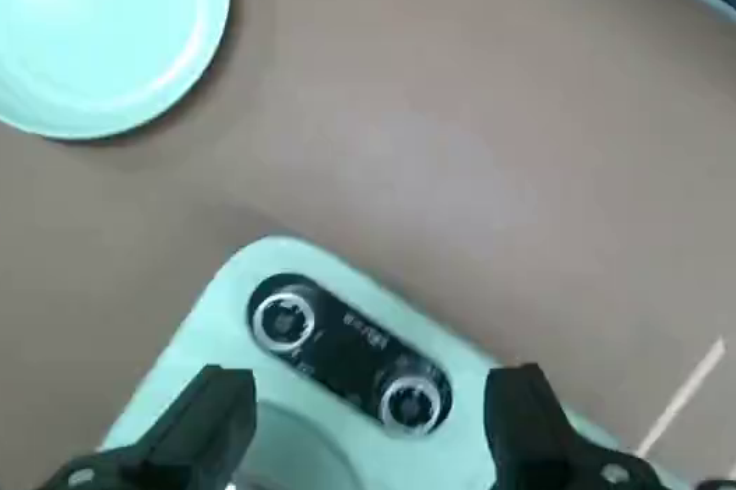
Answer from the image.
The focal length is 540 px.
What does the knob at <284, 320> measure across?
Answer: The width of the knob at <284, 320> is 3.3 centimeters.
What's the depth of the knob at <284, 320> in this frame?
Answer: Along the camera's viewing axis, the knob at <284, 320> is 29.7 centimeters out.
